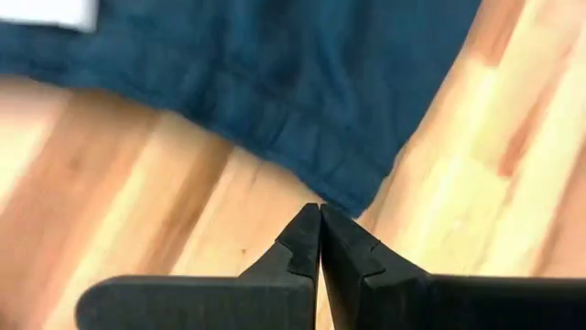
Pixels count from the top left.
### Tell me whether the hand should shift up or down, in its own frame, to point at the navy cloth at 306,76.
up

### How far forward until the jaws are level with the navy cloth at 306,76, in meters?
0.08

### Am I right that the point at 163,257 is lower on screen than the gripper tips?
yes

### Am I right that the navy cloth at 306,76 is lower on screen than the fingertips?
no

